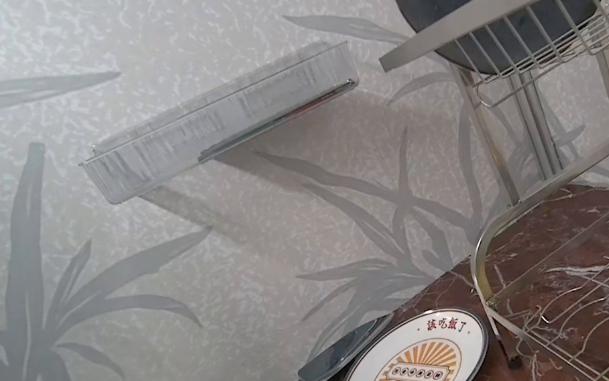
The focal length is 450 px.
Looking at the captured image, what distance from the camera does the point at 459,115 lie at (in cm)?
80.2

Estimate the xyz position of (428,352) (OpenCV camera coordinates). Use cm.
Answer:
(15.8, 19.6, 55.1)

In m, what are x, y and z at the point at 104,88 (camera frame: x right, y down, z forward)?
(-0.255, -0.124, 0.726)

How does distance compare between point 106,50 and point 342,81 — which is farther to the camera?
point 106,50

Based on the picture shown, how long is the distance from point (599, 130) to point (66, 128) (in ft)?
2.597

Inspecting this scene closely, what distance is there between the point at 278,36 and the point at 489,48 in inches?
18.77

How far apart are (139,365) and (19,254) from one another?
0.212 metres

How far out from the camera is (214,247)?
2.489 ft

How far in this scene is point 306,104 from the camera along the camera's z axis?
26.46 inches

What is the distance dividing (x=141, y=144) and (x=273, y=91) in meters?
0.174

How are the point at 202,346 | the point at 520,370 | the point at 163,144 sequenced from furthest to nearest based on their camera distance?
the point at 202,346, the point at 163,144, the point at 520,370

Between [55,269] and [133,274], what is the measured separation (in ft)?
0.308

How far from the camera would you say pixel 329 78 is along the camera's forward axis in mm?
668

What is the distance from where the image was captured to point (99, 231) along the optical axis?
0.737 metres

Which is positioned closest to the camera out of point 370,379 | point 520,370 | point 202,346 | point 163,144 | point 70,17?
point 520,370

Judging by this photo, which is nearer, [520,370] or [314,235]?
[520,370]

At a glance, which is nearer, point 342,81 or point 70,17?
point 342,81

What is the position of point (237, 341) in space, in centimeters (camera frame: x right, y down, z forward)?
(-10.3, 23.3, 77.2)

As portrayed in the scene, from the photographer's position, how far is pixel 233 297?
2.516ft

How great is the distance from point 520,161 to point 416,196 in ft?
0.740

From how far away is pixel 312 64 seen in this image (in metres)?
0.667

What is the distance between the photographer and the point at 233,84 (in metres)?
0.702

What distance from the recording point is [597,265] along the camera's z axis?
0.503 m
